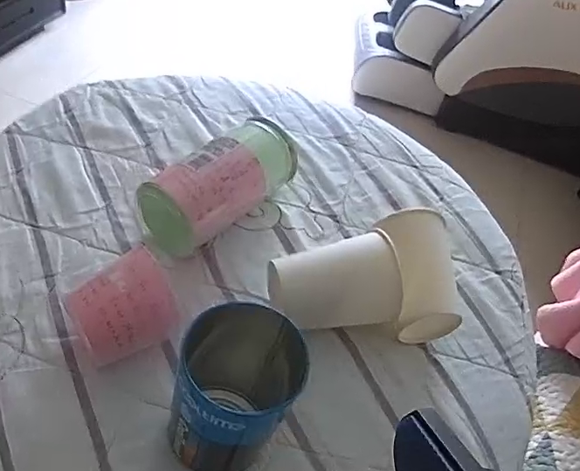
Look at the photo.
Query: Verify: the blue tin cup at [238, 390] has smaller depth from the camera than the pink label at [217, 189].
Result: Yep
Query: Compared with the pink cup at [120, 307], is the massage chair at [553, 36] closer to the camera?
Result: Nope
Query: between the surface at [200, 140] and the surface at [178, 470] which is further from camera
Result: The surface at [200, 140]
